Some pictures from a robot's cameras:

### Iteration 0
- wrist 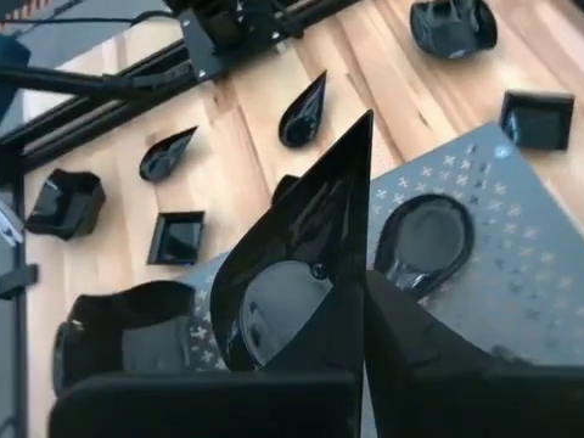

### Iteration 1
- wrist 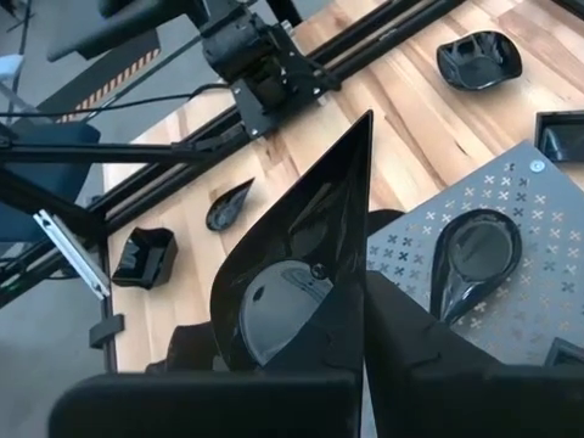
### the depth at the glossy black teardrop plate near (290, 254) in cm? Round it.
~12 cm

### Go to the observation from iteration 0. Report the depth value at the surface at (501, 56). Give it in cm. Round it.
~41 cm

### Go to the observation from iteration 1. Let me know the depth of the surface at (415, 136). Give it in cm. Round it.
~47 cm

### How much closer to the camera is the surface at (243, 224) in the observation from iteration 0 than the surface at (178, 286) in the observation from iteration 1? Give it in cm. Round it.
11 cm

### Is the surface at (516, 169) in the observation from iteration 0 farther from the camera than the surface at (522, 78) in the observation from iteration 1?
no

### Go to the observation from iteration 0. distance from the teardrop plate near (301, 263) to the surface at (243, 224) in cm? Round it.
~33 cm

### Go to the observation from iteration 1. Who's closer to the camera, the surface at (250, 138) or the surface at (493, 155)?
the surface at (493, 155)

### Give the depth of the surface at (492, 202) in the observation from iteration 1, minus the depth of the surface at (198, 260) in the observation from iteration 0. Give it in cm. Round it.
-18 cm

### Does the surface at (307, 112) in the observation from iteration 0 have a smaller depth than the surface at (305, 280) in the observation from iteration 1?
no

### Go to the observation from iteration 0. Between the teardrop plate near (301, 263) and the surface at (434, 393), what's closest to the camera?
the surface at (434, 393)

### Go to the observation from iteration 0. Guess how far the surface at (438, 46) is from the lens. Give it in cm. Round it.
~42 cm

